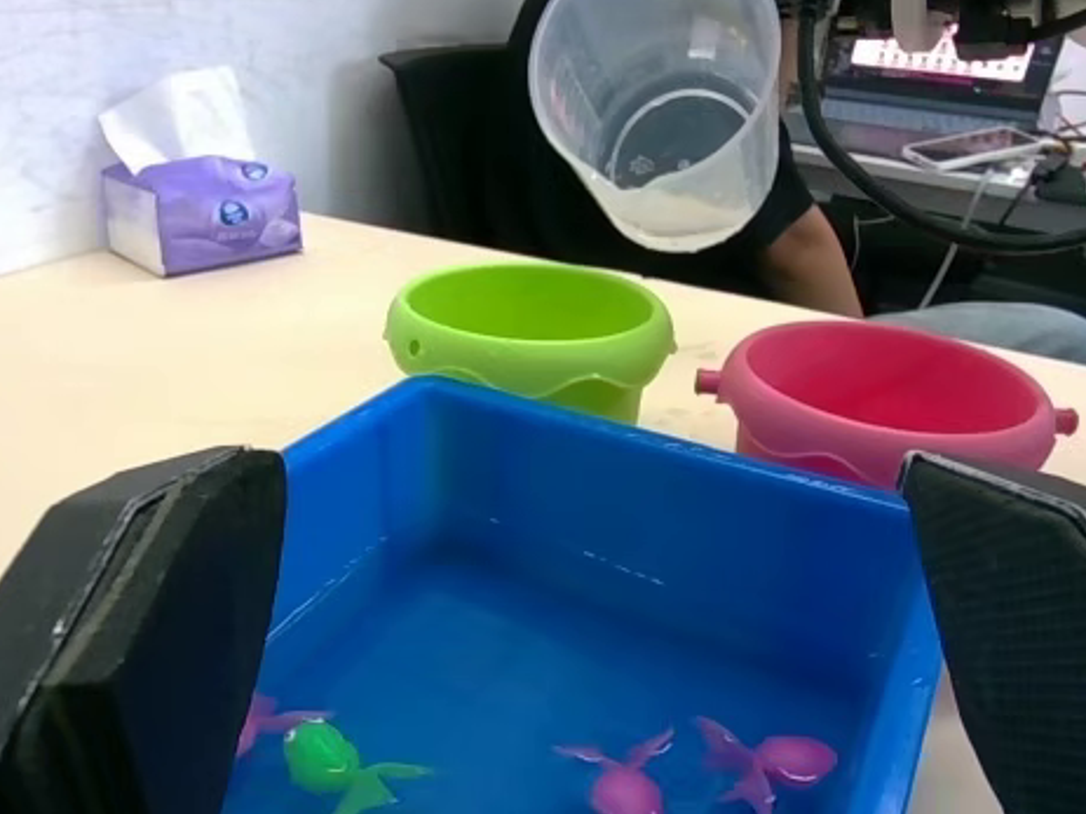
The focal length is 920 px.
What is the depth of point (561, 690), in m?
0.302
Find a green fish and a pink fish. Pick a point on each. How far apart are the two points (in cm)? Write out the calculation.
Green fish: pixel (324, 763), depth ≈ 24.5 cm
Pink fish: pixel (789, 761), depth ≈ 25.9 cm
Difference across the image ≈ 12.7 cm
Depth difference = 25.9 - 24.5 = 1.4 cm
Distance = sqrt(difference across the image^2 + depth difference^2) = sqrt(12.7^2 + 1.4^2) = 12.8 cm
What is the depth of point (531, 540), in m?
0.338
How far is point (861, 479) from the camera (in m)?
0.297
